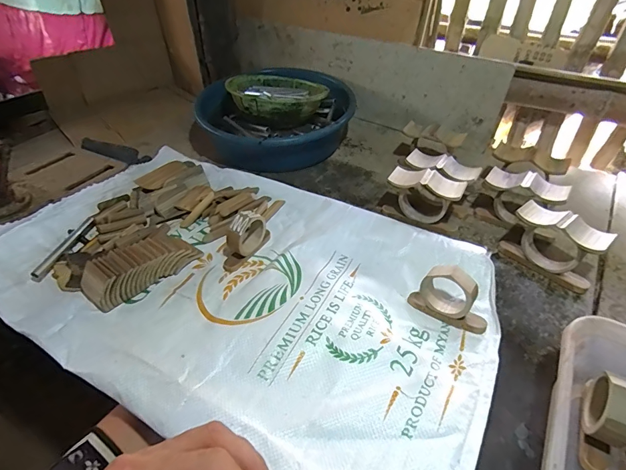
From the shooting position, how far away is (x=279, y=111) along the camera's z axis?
76.2 cm

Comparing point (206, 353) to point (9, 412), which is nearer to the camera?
point (206, 353)

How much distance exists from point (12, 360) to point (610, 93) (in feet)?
5.181

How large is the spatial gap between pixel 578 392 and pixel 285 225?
465 mm

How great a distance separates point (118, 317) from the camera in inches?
20.47

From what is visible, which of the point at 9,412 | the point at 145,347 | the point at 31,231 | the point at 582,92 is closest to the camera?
the point at 145,347

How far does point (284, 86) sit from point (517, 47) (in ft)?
1.654

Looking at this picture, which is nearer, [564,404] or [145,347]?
[564,404]

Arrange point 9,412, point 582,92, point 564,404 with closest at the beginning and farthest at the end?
point 564,404, point 582,92, point 9,412

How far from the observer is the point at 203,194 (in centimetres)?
69.2

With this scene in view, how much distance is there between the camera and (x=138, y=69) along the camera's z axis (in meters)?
1.119

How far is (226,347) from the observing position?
468 mm

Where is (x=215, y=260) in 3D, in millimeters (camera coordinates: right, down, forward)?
(-153, 39, 592)

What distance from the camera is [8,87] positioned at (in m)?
1.375

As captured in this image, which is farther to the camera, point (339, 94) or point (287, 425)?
point (339, 94)

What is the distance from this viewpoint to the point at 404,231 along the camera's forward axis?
61.2 cm

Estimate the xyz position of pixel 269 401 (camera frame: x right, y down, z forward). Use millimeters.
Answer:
(-49, 186, 422)

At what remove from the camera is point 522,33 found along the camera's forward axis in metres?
0.737

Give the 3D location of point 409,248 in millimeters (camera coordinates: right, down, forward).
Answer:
(152, 21, 589)

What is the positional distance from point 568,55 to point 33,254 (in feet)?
3.248

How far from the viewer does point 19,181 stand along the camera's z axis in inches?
27.14

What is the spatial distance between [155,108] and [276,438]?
985mm

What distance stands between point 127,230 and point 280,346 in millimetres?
344
